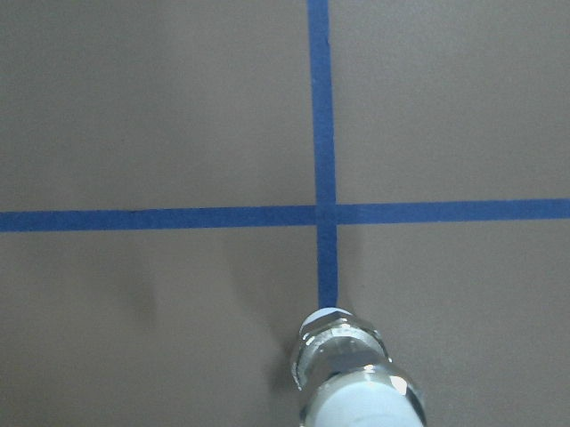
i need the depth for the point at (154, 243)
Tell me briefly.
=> 20.5 centimetres.
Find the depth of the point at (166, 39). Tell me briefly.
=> 19.9 centimetres or so.
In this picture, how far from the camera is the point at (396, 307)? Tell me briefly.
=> 20.6 centimetres from the camera.
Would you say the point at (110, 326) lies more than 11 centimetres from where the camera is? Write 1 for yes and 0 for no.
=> 1
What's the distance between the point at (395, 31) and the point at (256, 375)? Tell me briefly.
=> Roughly 18.3 centimetres in a straight line.
